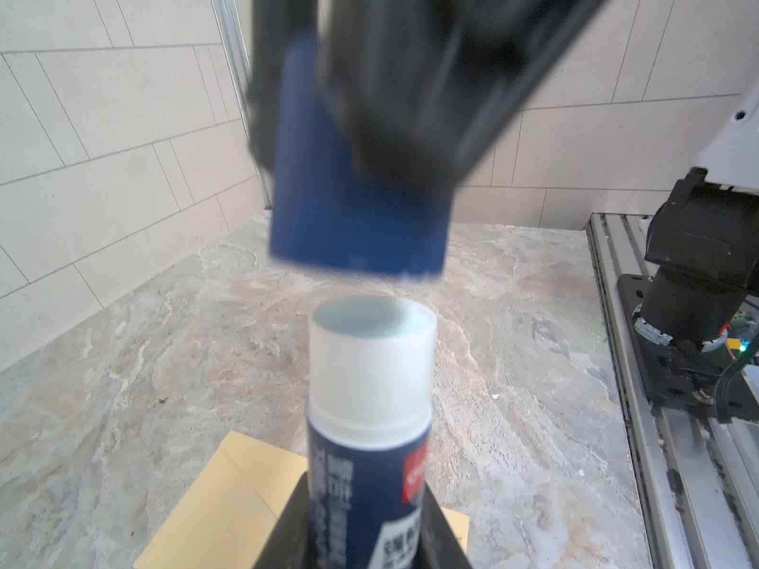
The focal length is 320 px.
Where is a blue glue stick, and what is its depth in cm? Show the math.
Pixel: (369, 445)
Endpoints: (307, 431), (428, 436)
Apparent size = √((428 - 307)² + (436 - 431)²) = 121 px
True size ≈ 2.2 cm
Distance = focal length × true size / apparent size = 320 × 2.2 / 121 = 5.8 cm
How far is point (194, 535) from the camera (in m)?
0.24
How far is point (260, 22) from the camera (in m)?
0.05
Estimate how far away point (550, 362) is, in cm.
33.5
